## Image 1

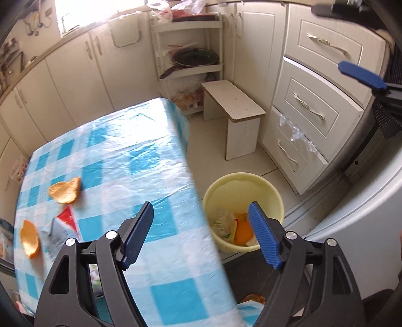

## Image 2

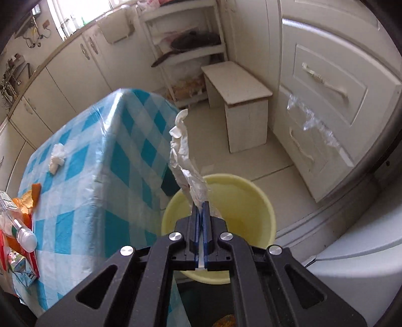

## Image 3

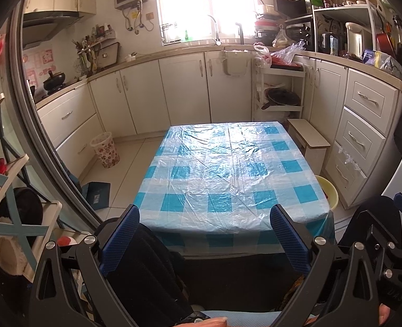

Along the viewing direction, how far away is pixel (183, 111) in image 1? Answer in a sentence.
The distance between the lens and pixel (183, 111) in image 1 is 915 mm.
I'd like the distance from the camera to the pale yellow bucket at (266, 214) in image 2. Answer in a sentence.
The depth of the pale yellow bucket at (266, 214) in image 2 is 264 mm.
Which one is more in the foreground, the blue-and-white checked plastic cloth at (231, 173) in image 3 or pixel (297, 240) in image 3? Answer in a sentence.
Checking the blue-and-white checked plastic cloth at (231, 173) in image 3 against pixel (297, 240) in image 3, the one with less depth is pixel (297, 240) in image 3.
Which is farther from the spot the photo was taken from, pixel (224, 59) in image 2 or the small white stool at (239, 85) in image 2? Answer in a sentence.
Comparing how far pixel (224, 59) in image 2 and the small white stool at (239, 85) in image 2 are from the camera, the farther is pixel (224, 59) in image 2.
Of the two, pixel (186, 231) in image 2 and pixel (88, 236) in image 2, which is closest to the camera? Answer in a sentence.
Comparing how far pixel (186, 231) in image 2 and pixel (88, 236) in image 2 are from the camera, the nearer is pixel (186, 231) in image 2.
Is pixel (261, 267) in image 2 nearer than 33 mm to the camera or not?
no
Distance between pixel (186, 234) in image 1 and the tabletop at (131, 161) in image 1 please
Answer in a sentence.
From pixel (186, 234) in image 1 to the tabletop at (131, 161) in image 1 it is 156 mm.
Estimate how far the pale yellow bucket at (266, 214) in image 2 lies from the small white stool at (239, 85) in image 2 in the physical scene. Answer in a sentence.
The small white stool at (239, 85) in image 2 and the pale yellow bucket at (266, 214) in image 2 sit about 433 mm from each other.
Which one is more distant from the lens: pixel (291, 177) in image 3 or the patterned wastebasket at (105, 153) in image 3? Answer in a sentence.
Out of pixel (291, 177) in image 3 and the patterned wastebasket at (105, 153) in image 3, the one further from the camera is the patterned wastebasket at (105, 153) in image 3.
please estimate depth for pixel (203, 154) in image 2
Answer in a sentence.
The z-distance from the camera to pixel (203, 154) in image 2 is 674 mm.
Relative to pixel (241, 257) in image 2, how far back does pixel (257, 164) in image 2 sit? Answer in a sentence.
The range offset of pixel (257, 164) in image 2 beyond pixel (241, 257) in image 2 is 533 mm.
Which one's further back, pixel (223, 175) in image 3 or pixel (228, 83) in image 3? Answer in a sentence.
As for pixel (223, 175) in image 3 and pixel (228, 83) in image 3, the farther away is pixel (228, 83) in image 3.
